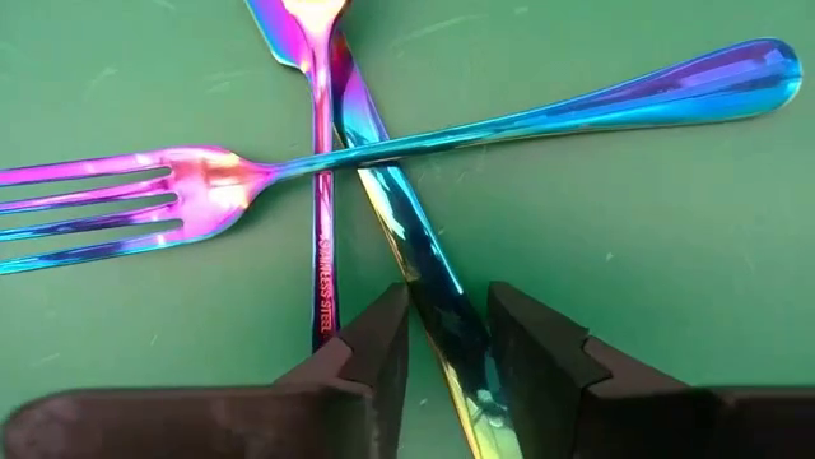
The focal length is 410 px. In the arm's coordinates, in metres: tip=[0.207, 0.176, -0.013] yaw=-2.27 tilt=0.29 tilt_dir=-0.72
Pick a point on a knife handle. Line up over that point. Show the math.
Knife handle: pixel (427, 281)
Where the gripper would land: (449, 306)
Error right in the image ≈ -0.005 m
Error up in the image ≈ 0.008 m
Image right, in the arm's axes = (cos(yaw), sin(yaw)) = (cos(-2.27), sin(-2.27)) = (-0.644, -0.765)
Image up, in the arm's axes = (-sin(yaw), cos(yaw)) = (0.765, -0.644)
Move = error right × image right + error up × image up = -0.005 × (-0.644, -0.765) + 0.008 × (0.765, -0.644) = (0.009, -0.001) m
New position = tip + move = (0.207, 0.176) + (0.009, -0.001) = (0.216, 0.175) m
Distance to move = √(0.009² + (-0.001)²) = 0.009 m
Already lined up (within 0.02 m)? 0.009 < 0.02, so yes
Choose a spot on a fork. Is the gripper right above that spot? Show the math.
Fork: pixel (383, 147)
Where the gripper would land: (449, 306)
Error right in the image ≈ -0.016 m
Error up in the image ≈ 0.041 m
Image right, in the arm's axes = (cos(yaw), sin(yaw)) = (cos(-2.27), sin(-2.27)) = (-0.644, -0.765)
Image up, in the arm's axes = (-sin(yaw), cos(yaw)) = (0.765, -0.644)
Move = error right × image right + error up × image up = -0.016 × (-0.644, -0.765) + 0.041 × (0.765, -0.644) = (0.042, -0.014) m
New position = tip + move = (0.207, 0.176) + (0.042, -0.014) = (0.249, 0.162) m
Distance to move = √(0.042² + (-0.014)²) = 0.044 m
Lined up (within 0.02 m)? 0.044 ≥ 0.02, so no
